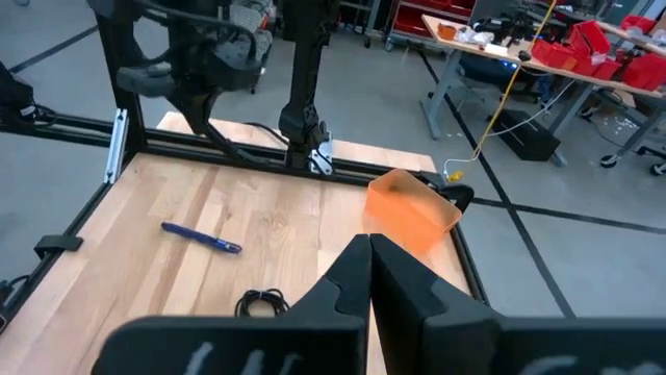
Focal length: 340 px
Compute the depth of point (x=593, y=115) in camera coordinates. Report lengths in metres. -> Close to 3.78 meters.
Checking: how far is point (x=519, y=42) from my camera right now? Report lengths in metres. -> I'd estimate 2.49 meters.
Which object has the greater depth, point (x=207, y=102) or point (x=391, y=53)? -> Point (x=391, y=53).
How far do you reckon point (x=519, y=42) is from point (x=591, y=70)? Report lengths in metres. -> I get 0.52 meters.
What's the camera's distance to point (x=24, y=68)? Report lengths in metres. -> Roughly 2.33 meters.
